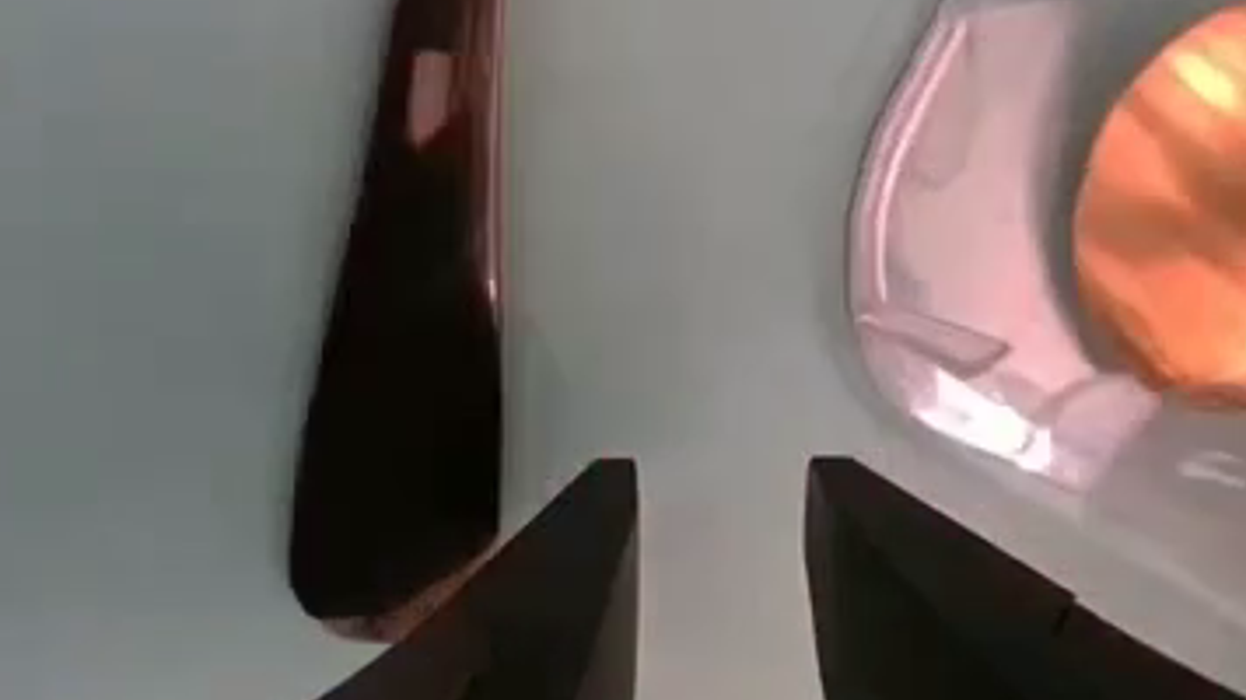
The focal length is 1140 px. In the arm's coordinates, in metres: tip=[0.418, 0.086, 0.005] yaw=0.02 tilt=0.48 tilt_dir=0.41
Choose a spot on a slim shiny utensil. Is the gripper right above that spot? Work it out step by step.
Slim shiny utensil: pixel (397, 498)
Spot straight below the gripper: (642, 457)
Gap right in the picture ~ -0.027 m
Gap up in the picture ~ 0.000 m
Picture right, in the arm's axes = (cos(yaw), sin(yaw)) = (cos(0.02), sin(0.02)) = (1.000, 0.020)
Picture up, in the arm's axes = (-sin(yaw), cos(yaw)) = (-0.020, 1.000)
Move = gap right * picture right + gap up * picture up = -0.027 * (1.000, 0.020) + 0.000 * (-0.020, 1.000) = (-0.027, -0.001) m
Goal = tip + move = (0.418, 0.086) + (-0.027, -0.001) = (0.391, 0.085) m
Distance to move = sqrt((-0.027)**2 + (-0.001)**2) = 0.027 m
Lined up (within 0.02 m)? 0.027 >= 0.02, so no
